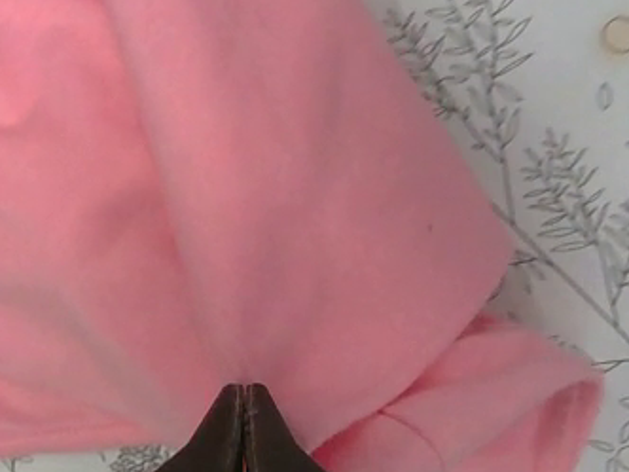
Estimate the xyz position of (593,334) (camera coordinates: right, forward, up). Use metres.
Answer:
(0.076, 0.209, -0.027)

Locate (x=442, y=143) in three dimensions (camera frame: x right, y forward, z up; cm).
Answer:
(3.2, 19.4, 2.3)

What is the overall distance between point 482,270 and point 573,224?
2.8 cm

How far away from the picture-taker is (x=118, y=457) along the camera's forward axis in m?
0.239

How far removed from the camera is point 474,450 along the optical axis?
0.183 metres

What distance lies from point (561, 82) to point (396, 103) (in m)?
0.041

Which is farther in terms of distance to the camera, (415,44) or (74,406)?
(74,406)

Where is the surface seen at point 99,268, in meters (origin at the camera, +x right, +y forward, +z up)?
(-0.059, 0.201, -0.009)

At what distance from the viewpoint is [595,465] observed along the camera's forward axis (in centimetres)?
21.9

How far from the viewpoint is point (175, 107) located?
0.598 ft

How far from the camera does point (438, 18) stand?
0.194m

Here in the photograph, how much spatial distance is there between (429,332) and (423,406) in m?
0.019

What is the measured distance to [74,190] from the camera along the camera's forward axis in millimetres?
201

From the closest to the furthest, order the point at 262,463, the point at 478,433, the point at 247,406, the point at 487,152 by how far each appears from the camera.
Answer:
1. the point at 262,463
2. the point at 247,406
3. the point at 478,433
4. the point at 487,152

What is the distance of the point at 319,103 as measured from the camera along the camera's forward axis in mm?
188

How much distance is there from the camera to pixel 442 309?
0.193m

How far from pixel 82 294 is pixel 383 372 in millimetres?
84

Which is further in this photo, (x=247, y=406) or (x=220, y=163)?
(x=220, y=163)

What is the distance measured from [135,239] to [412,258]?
75mm

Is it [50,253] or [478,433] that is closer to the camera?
[478,433]

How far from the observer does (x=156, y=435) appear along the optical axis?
21.9 cm

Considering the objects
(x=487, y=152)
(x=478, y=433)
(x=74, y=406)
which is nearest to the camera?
(x=478, y=433)
